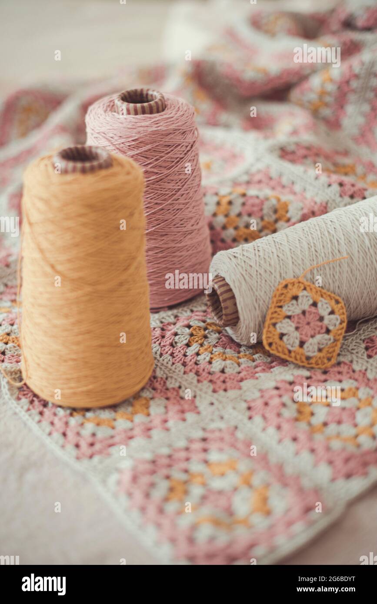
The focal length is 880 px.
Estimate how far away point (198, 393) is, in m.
0.605
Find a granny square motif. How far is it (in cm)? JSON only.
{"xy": [305, 324], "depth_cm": 61.0}
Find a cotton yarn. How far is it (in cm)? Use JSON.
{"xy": [84, 279], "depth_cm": 55.3}
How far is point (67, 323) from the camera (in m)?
0.560
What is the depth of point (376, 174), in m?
0.808
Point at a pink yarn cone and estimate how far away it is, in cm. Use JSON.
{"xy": [163, 185], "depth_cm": 63.7}
